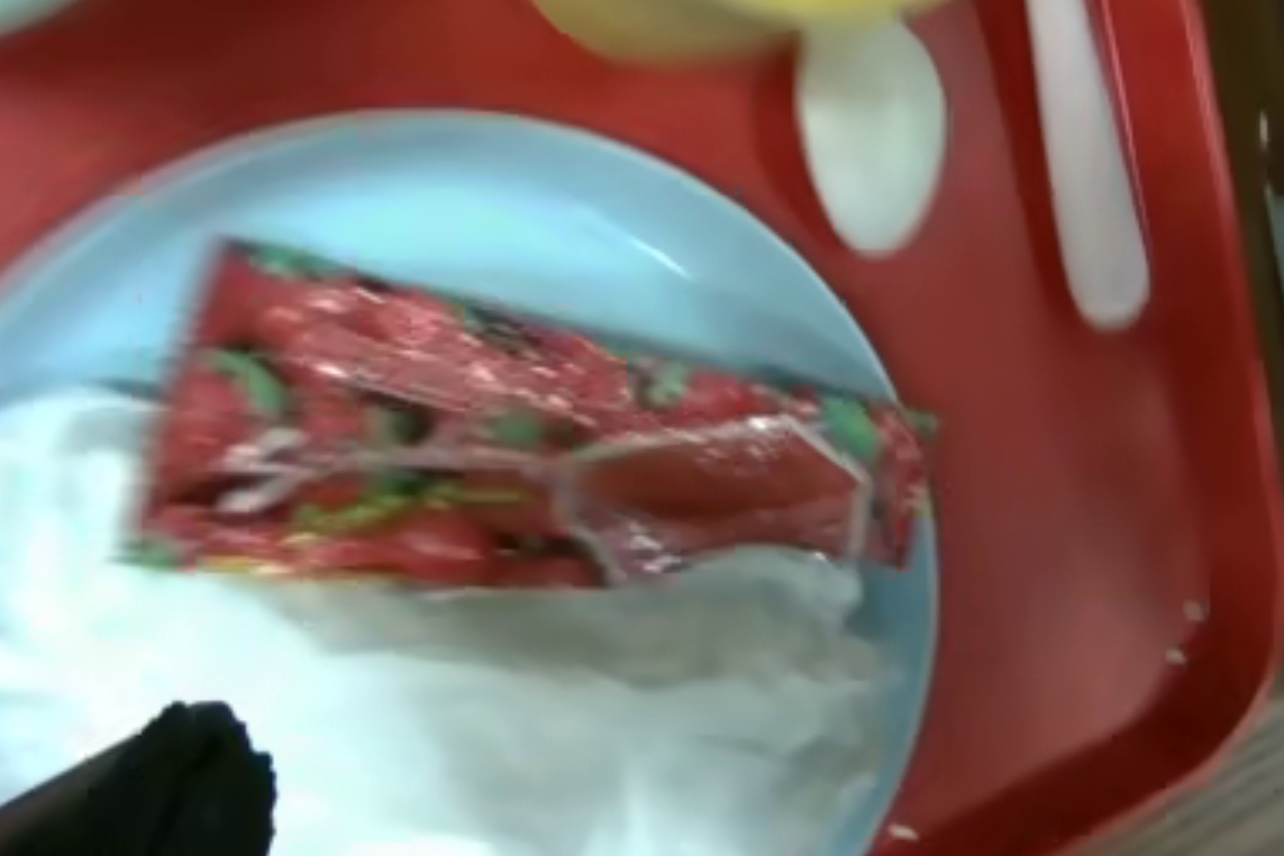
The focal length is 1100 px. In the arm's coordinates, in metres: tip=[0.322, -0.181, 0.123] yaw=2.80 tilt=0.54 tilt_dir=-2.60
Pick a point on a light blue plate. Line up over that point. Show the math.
Light blue plate: pixel (719, 254)
Going straight down, the gripper lands at: (566, 532)
Gap right in the image ≈ 0.033 m
Gap up in the image ≈ 0.052 m
Image right, in the arm's axes = (cos(yaw), sin(yaw)) = (cos(2.80), sin(2.80)) = (-0.942, 0.335)
Image up, in the arm's axes = (-sin(yaw), cos(yaw)) = (-0.335, -0.942)
Move = gap right × image right + gap up × image up = 0.033 × (-0.942, 0.335) + 0.052 × (-0.335, -0.942) = (-0.049, -0.038) m
Target = tip + move = (0.322, -0.181) + (-0.049, -0.038) = (0.273, -0.219) m
Length of the move = √((-0.049)² + (-0.038)²) = 0.062 m
Lined up already (within 0.02 m)? 0.062 ≥ 0.02, so no
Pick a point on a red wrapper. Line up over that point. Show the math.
Red wrapper: pixel (537, 439)
Going straight down, the gripper lands at: (566, 532)
Gap right in the image ≈ -0.005 m
Gap up in the image ≈ 0.016 m
Image right, in the arm's axes = (cos(yaw), sin(yaw)) = (cos(2.80), sin(2.80)) = (-0.942, 0.335)
Image up, in the arm's axes = (-sin(yaw), cos(yaw)) = (-0.335, -0.942)
Move = gap right × image right + gap up × image up = -0.005 × (-0.942, 0.335) + 0.016 × (-0.335, -0.942) = (-0.001, -0.017) m
Target = tip + move = (0.322, -0.181) + (-0.001, -0.017) = (0.321, -0.198) m
Length of the move = √((-0.001)² + (-0.017)²) = 0.017 m
Lined up already (within 0.02 m)? 0.017 < 0.02, so yes
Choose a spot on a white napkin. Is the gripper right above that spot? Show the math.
White napkin: pixel (385, 743)
Going straight down, the gripper lands at: (566, 532)
Gap right in the image ≈ -0.032 m
Gap up in the image ≈ -0.034 m
Image right, in the arm's axes = (cos(yaw), sin(yaw)) = (cos(2.80), sin(2.80)) = (-0.942, 0.335)
Image up, in the arm's axes = (-sin(yaw), cos(yaw)) = (-0.335, -0.942)
Move = gap right × image right + gap up × image up = -0.032 × (-0.942, 0.335) + (-0.034) × (-0.335, -0.942) = (0.042, 0.021) m
Target = tip + move = (0.322, -0.181) + (0.042, 0.021) = (0.364, -0.160) m
Length of the move = √(0.042² + 0.021²) = 0.047 m
Lined up (within 0.02 m)? 0.047 ≥ 0.02, so no
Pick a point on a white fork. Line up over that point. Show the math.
White fork: pixel (1080, 102)
Going straight down, the gripper lands at: (566, 532)
Gap right in the image ≈ 0.119 m
Gap up in the image ≈ 0.090 m
Image right, in the arm's axes = (cos(yaw), sin(yaw)) = (cos(2.80), sin(2.80)) = (-0.942, 0.335)
Image up, in the arm's axes = (-sin(yaw), cos(yaw)) = (-0.335, -0.942)
Move = gap right × image right + gap up × image up = 0.119 × (-0.942, 0.335) + 0.090 × (-0.335, -0.942) = (-0.142, -0.045) m
Target = tip + move = (0.322, -0.181) + (-0.142, -0.045) = (0.180, -0.226) m
Length of the move = √((-0.142)² + (-0.045)²) = 0.149 m
Lined up already (within 0.02 m)? 0.149 ≥ 0.02, so no
